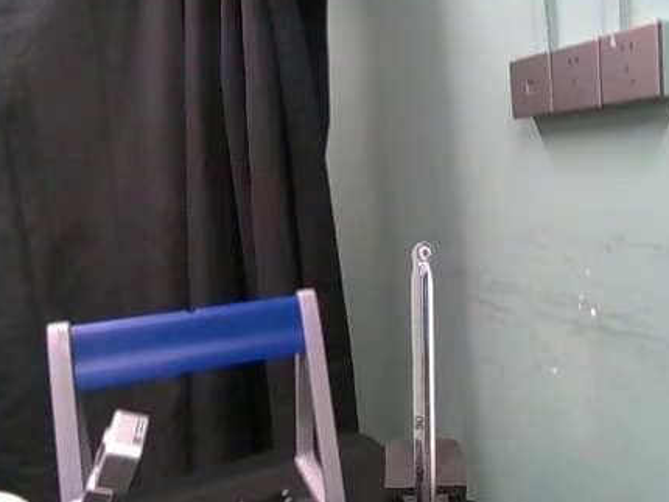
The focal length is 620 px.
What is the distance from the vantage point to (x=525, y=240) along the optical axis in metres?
0.970

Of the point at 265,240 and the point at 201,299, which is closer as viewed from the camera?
the point at 265,240

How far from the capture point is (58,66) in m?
1.293

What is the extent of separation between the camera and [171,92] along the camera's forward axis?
128.0cm

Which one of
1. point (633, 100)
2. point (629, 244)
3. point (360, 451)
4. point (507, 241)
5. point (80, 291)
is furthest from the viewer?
point (80, 291)

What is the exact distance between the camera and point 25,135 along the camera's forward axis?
1.304 meters

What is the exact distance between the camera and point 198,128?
3.970 feet

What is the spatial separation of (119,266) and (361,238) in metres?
0.559

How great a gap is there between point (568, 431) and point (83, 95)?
1.133 m

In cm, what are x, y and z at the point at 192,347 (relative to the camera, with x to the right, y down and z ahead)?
(-16.1, 11.0, 71.6)

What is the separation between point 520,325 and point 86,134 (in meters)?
0.955

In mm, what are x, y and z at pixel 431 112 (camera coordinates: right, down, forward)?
(188, -267, 1166)

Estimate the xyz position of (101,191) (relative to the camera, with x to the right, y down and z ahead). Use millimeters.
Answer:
(-487, -125, 1330)

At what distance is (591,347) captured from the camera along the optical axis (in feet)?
2.844

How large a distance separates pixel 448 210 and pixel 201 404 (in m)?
0.624

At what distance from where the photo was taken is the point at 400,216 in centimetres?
132.9

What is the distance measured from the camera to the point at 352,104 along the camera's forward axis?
147.1cm

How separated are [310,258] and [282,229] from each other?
0.072 meters

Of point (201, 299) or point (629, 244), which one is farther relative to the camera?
point (201, 299)

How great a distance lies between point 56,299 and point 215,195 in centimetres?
43.0

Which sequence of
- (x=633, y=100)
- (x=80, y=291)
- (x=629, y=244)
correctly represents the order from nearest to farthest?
(x=633, y=100) → (x=629, y=244) → (x=80, y=291)

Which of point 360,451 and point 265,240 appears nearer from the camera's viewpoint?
point 360,451

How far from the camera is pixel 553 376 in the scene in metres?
0.951
